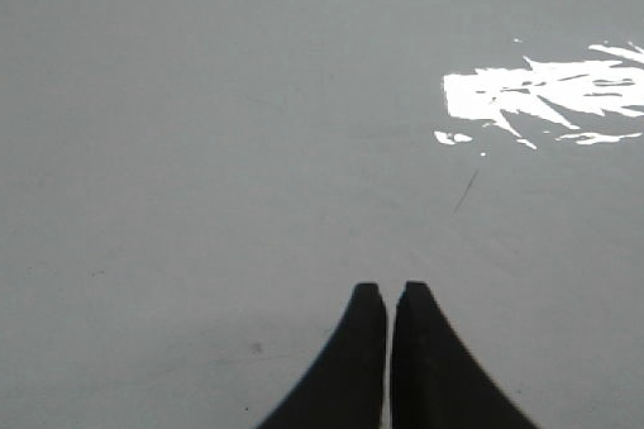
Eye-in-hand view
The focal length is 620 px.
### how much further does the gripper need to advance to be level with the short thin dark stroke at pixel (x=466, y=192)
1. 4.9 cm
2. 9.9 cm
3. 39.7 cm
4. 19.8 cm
2

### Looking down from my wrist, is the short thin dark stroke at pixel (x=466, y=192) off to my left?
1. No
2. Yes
1

